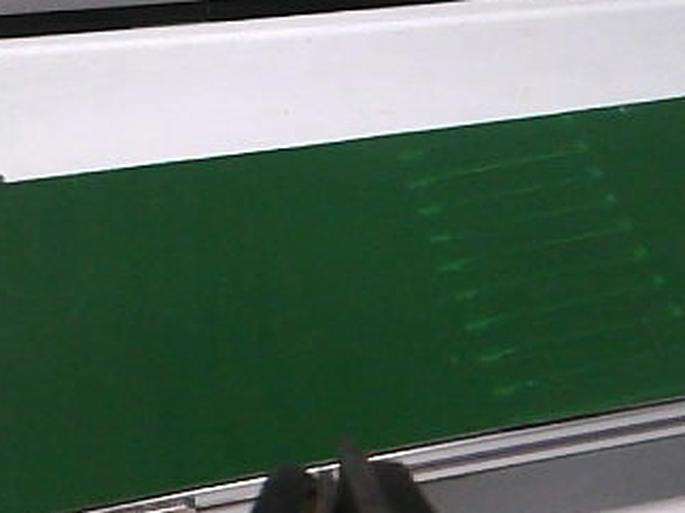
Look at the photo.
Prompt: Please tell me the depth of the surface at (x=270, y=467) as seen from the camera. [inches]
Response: 13.0 in

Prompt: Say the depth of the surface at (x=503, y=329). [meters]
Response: 0.370 m

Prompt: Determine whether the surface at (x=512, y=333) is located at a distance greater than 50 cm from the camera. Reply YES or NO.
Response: NO

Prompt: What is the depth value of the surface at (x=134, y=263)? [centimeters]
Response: 38.3 cm

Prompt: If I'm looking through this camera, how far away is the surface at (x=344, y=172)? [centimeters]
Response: 42.0 cm

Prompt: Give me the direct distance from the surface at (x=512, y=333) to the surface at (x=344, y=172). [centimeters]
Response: 9.9 cm

